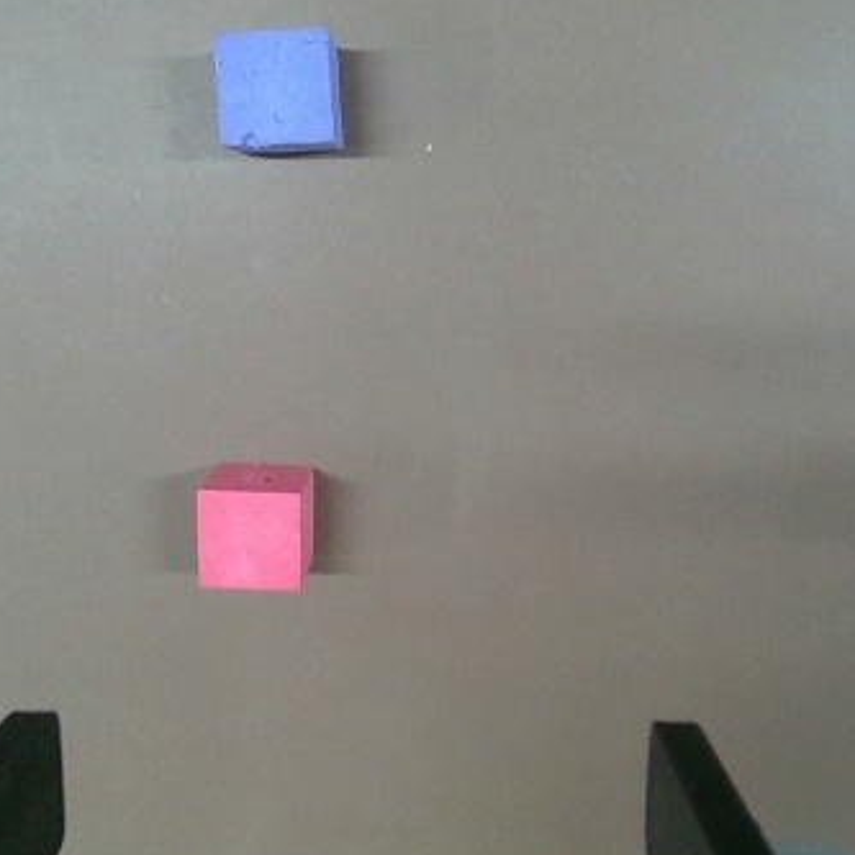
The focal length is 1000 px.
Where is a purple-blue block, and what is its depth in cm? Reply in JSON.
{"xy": [276, 75], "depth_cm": 52.3}
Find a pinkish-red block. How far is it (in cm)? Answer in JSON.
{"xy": [252, 507], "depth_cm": 56.5}
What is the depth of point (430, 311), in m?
0.605
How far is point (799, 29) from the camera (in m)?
0.572
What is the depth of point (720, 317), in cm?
60.3
